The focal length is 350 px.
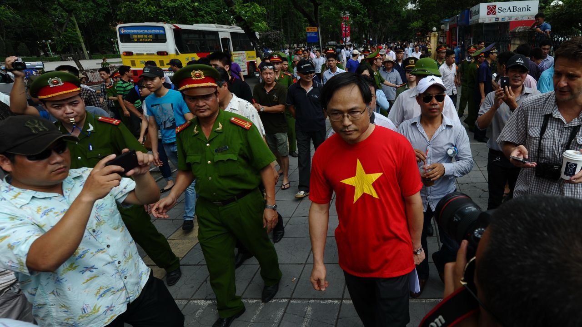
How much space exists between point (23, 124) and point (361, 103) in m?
1.63

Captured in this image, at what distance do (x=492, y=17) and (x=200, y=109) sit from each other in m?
21.8

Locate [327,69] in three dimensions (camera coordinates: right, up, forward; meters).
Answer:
(0.92, 2.36, 8.84)

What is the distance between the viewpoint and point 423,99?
2635 millimetres

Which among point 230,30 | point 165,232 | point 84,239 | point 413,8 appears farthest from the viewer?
point 413,8

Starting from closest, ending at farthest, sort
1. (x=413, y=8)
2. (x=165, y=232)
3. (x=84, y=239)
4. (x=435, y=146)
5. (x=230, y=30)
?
1. (x=84, y=239)
2. (x=435, y=146)
3. (x=165, y=232)
4. (x=230, y=30)
5. (x=413, y=8)

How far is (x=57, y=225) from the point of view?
1.44 m

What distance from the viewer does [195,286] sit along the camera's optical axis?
346cm

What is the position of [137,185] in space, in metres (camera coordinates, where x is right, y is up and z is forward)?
(-0.88, -0.13, 2.02)

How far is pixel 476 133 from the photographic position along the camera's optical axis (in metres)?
6.89

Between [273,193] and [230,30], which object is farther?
[230,30]

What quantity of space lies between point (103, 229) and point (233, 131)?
4.05 ft

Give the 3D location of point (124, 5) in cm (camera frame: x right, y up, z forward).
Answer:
(-882, 841, 1862)

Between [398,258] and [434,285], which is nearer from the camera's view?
[398,258]

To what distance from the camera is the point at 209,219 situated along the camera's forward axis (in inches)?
111

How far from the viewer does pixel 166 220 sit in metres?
4.95

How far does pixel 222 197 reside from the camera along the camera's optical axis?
274 centimetres

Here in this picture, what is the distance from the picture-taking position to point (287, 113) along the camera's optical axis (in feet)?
20.4

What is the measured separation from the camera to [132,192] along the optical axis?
2055 mm

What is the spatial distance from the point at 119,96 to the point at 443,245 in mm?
6907

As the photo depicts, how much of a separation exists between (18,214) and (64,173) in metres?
0.26

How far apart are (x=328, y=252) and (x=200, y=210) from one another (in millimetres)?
1524

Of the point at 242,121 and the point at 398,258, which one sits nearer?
the point at 398,258
